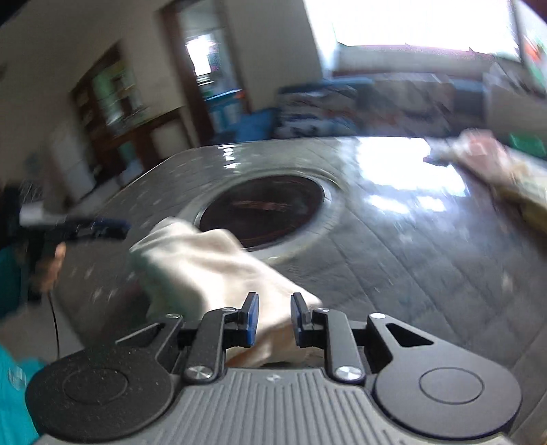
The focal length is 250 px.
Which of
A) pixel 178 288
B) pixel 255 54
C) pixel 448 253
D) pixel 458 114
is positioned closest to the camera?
pixel 178 288

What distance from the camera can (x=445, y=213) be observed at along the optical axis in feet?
0.983

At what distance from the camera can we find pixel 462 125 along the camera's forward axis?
1.301 meters

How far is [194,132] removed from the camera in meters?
2.727

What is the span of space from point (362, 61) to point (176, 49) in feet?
6.597

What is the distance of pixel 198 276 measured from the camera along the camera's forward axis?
0.207m

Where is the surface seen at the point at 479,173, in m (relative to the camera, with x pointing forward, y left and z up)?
(0.341, -0.378, 0.116)

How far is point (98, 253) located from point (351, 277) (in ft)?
1.611

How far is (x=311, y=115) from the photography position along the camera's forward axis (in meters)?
1.745

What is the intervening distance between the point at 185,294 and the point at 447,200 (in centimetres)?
37.7

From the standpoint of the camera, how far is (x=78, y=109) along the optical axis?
3387 millimetres

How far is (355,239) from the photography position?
1.007ft

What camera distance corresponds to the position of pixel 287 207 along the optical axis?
41.4cm

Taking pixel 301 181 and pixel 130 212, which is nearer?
pixel 301 181

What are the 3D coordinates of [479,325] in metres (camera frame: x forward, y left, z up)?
(0.167, -0.192, -0.082)

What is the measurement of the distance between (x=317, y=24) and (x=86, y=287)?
235.4cm

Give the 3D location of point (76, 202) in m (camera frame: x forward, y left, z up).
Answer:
(3.525, 3.536, 0.625)

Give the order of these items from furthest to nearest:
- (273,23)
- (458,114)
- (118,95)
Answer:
1. (118,95)
2. (273,23)
3. (458,114)

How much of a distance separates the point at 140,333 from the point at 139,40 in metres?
3.517

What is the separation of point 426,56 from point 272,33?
1461 mm

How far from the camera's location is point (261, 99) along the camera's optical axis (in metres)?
2.137

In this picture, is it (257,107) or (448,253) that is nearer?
(448,253)

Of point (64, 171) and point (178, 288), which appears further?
point (64, 171)
